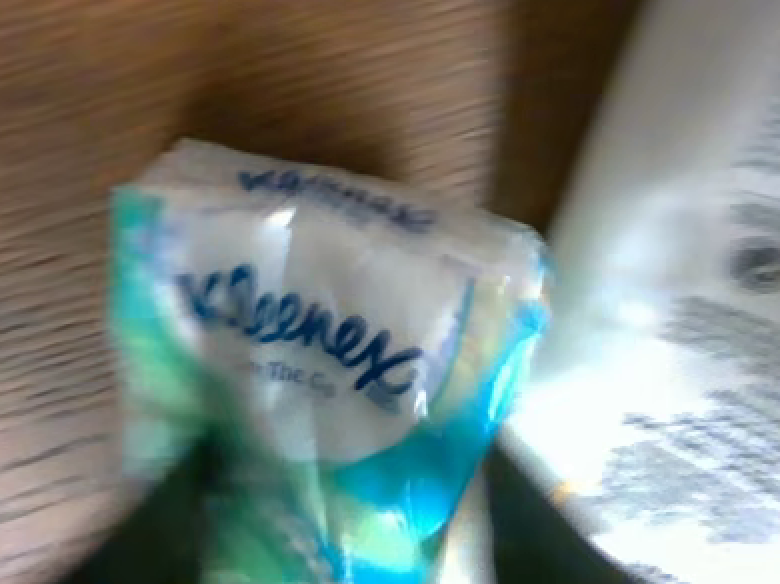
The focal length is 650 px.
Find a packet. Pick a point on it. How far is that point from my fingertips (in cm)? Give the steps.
Where the fingertips would meet: at (341, 462), depth ≈ 9.5 cm
Packet: at (331, 301), depth ≈ 7.3 cm
Ahead = object depth - fingertip depth = 7.3 - 9.5 = -2.2 cm
Right of the fingertips ≈ -0.1 cm
Down from the fingertips ≈ -2.6 cm
Distance = √(ahead² + right² + down²) = √((-2.2)² + (-0.1)² + (-2.6)²) = 3.4 cm
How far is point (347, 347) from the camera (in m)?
0.073
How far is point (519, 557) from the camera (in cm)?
6.4
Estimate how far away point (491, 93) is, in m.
0.100
